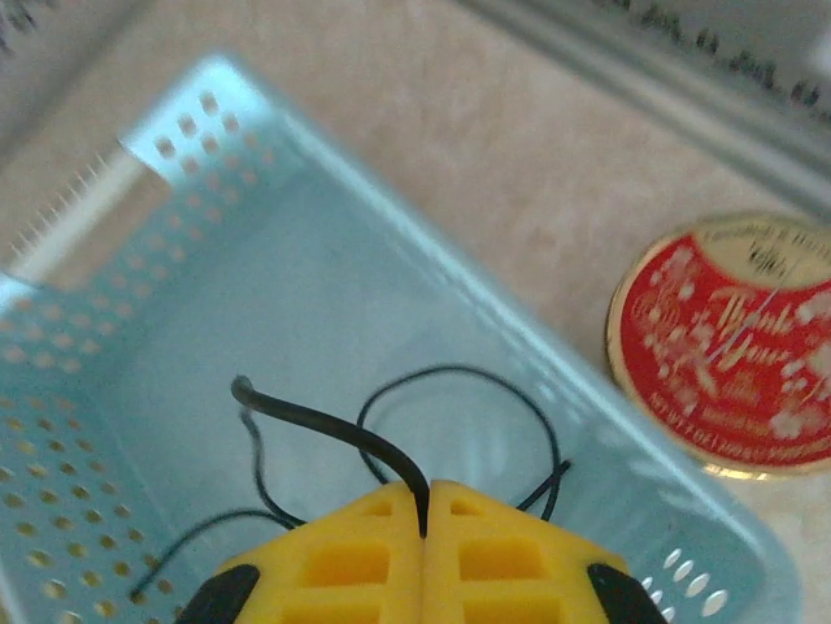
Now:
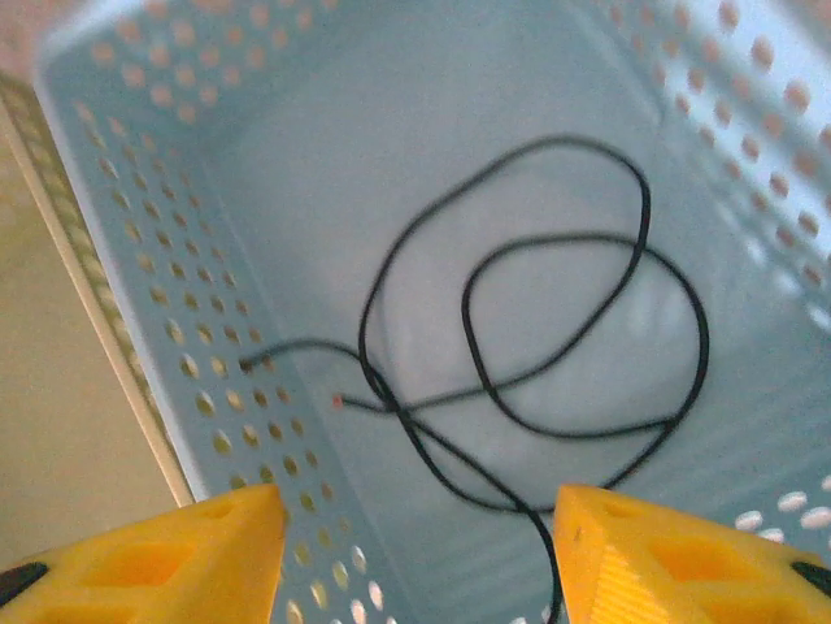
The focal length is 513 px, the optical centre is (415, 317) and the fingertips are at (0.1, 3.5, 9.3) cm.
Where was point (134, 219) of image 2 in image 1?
[16, 486]
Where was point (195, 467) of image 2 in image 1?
out of view
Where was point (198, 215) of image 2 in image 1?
[88, 456]
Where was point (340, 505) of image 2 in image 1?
out of view
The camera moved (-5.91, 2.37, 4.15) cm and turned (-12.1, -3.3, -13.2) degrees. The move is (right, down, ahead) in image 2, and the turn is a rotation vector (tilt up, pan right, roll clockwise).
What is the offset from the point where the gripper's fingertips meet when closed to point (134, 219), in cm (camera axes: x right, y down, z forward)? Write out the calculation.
Match in image 1: (16, 486)
Lens distortion: small
Without the rotation = (16, 486) rotated by (12.1, 3.3, 13.2) degrees = (57, 284)
Shift in x = 57 - 134 = -77 px
Pixels from centre = 57 - 415 = -358 px
Depth = (focal length × move right - pixels from centre × move ahead) / shift = (513 × (-5.91) - (-358) × 4.15) / (-77) = (-3031.83 - (-1485.7)) / (-77) = -1546.13 / (-77) = 20.1 cm
Right of the camera ≈ -11.2 cm
Down from the camera ≈ -3.9 cm
From the fingertips = (right, down, depth) - fingertips = (-11.2, -3.9, 20.1) - (0.1, 3.5, 9.3) = (-11.3, -7.4, 10.8) cm
Would closing now pinch that exact spot? no
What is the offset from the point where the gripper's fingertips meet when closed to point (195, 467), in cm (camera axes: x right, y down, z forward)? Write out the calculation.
Match in image 1: out of view, so can't triangulate
Depth by eye ≈ 16.1 cm
Right of the camera = (x - centre x) × depth / focal length = (195 - 415) × 16.1 / 513 = -6.9 cm
Down from the camera = (y - centre y) × depth / focal length = (467 - 317) × 16.1 / 513 = 4.7 cm
From the fingertips = (right, down, depth) - fingertips = (-6.9, 4.7, 16.1) - (0.1, 3.5, 9.3) = (-7.0, 1.2, 6.8) cm
Would closing now pinch that exact spot? no
